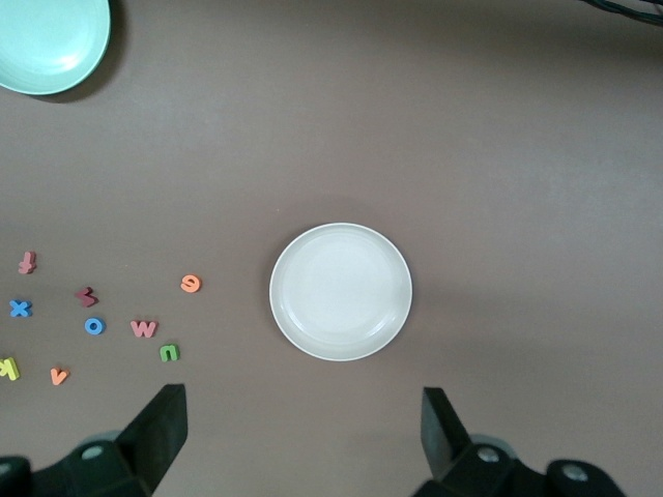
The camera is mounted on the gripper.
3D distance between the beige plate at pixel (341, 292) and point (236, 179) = 21.7 cm
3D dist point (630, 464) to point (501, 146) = 54.0 cm
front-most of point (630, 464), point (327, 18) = point (327, 18)
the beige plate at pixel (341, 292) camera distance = 57.7 cm
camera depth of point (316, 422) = 61.2 cm
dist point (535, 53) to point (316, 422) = 61.3 cm
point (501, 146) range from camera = 55.4 cm
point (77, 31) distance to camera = 52.3 cm
